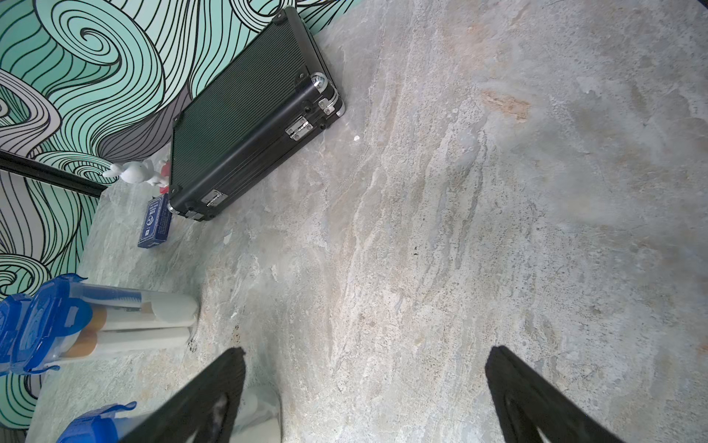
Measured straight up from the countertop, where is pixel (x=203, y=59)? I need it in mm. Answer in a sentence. It's 64 millimetres up.
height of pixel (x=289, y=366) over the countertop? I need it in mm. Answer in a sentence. Its height is 0 millimetres.
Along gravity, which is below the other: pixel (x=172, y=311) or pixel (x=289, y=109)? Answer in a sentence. It's pixel (x=172, y=311).
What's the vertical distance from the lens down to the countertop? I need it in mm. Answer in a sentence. It's 247 millimetres up.
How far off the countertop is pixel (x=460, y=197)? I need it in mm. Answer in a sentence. Its height is 0 millimetres.
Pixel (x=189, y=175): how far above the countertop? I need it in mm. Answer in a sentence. Its height is 62 millimetres.
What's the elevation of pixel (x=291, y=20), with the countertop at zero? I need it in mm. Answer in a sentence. Its height is 66 millimetres.
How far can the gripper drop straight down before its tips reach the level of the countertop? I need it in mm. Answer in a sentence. The drop is 151 millimetres.
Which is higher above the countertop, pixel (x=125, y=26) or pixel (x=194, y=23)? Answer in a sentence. Pixel (x=125, y=26) is higher.
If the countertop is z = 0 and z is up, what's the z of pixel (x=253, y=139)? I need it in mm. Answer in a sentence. It's 55 millimetres up.
